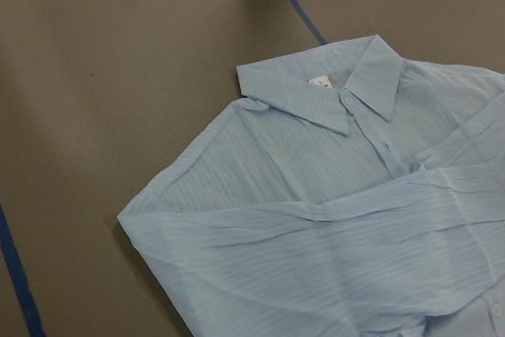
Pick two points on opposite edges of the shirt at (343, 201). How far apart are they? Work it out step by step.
Real span ≈ 31.3 cm
Endpoints: (259, 62), (422, 331)
Apparent span = √((422 − 259)² + (331 − 62)²) = 315 px
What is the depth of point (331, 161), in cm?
43.6
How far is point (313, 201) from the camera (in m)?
0.41
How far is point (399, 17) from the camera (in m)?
0.58
